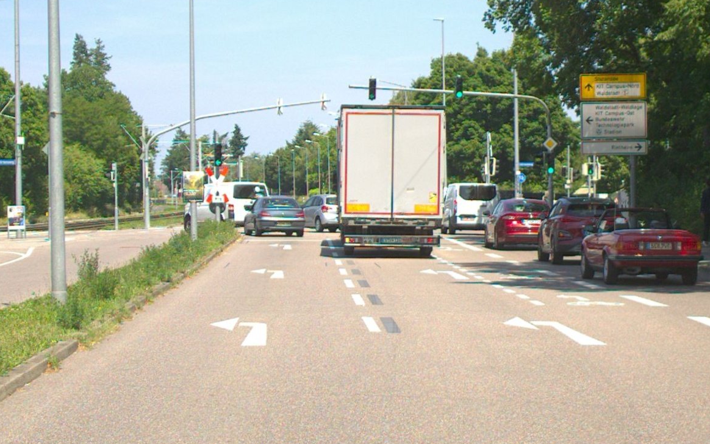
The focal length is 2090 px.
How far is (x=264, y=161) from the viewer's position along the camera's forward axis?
239 feet

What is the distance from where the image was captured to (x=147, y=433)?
1330 cm

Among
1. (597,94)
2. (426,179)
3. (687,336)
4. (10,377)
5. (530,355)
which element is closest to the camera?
(10,377)

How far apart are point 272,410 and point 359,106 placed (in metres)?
36.8

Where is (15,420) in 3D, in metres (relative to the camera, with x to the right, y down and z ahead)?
(-2.29, 1.33, 14.10)

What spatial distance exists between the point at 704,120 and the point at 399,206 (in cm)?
1495

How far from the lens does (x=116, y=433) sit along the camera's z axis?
1332cm

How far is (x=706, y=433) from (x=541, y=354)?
666 centimetres

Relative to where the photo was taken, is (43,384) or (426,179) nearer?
(43,384)

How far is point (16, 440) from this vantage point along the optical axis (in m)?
12.9

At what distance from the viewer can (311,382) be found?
1688cm

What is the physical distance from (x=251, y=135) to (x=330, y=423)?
59239mm

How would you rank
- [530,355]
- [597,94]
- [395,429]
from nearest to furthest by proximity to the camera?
1. [395,429]
2. [530,355]
3. [597,94]

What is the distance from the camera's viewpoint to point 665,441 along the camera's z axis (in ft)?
41.6

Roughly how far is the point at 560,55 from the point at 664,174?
219 inches

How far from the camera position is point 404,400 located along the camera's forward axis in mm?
15380

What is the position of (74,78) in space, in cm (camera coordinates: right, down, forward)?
(-346, -176, 2576)

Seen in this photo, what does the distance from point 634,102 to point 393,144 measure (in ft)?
72.8

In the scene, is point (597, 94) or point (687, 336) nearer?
point (687, 336)

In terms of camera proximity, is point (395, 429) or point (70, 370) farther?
point (70, 370)

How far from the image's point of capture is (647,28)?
69188 mm

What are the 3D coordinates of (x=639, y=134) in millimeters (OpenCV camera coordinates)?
(9710, -2971, 71431)

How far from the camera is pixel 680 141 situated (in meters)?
72.9
